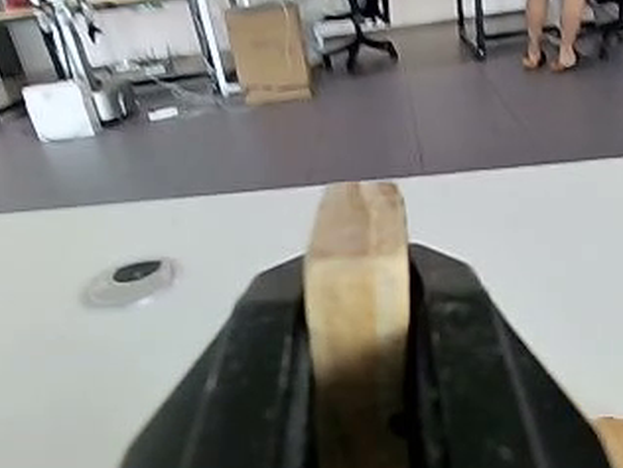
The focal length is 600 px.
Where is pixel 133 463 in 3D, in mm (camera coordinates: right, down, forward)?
(-17, 22, 63)

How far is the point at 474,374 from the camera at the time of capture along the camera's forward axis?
0.203 feet

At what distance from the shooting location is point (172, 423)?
6.3 cm

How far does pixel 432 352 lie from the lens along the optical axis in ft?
0.215

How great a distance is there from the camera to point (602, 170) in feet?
1.054

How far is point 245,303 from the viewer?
0.254 ft

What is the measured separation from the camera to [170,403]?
66 millimetres

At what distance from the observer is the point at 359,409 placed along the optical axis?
73 mm

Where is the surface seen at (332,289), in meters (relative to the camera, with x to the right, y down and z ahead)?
(0.003, 0.006, 0.070)

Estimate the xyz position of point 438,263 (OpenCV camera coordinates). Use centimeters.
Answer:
(1.8, 0.4, 8.1)

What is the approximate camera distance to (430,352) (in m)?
0.066

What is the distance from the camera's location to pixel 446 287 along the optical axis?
0.076 m
